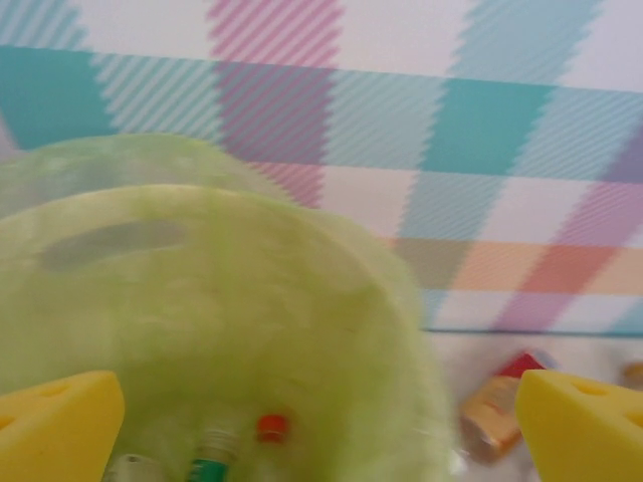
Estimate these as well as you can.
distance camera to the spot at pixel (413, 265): 45.6 cm
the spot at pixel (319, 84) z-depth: 30.0 cm
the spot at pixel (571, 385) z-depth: 7.9 cm
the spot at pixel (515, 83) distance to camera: 30.2 cm
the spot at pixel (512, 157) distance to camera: 35.2 cm
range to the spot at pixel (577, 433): 7.3 cm
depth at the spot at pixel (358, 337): 23.0 cm
